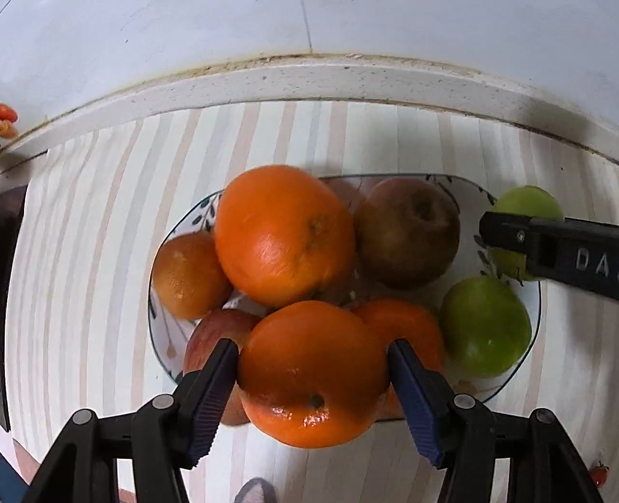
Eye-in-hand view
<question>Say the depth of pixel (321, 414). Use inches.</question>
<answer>3.4in.</answer>
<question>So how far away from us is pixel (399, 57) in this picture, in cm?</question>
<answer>19.6cm.</answer>
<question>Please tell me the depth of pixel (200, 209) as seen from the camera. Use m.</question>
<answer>0.201m.</answer>
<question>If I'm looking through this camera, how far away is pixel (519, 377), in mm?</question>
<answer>166mm.</answer>
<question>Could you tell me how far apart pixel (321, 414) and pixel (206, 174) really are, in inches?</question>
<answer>8.5in.</answer>
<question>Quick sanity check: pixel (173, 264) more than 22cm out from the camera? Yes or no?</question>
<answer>No.</answer>
